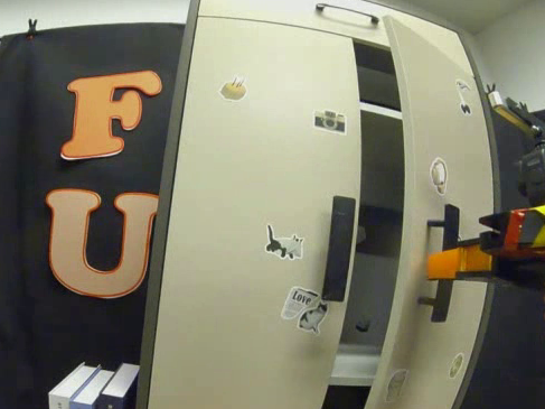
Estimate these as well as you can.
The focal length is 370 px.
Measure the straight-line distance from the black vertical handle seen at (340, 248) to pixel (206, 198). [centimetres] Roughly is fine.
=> 19 centimetres
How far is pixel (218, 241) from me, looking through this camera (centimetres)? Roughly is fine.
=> 47 centimetres
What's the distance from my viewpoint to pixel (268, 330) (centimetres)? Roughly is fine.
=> 46 centimetres
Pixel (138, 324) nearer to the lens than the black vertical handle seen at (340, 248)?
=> no
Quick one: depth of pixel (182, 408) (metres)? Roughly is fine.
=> 0.42 metres
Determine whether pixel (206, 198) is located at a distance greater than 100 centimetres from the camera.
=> no
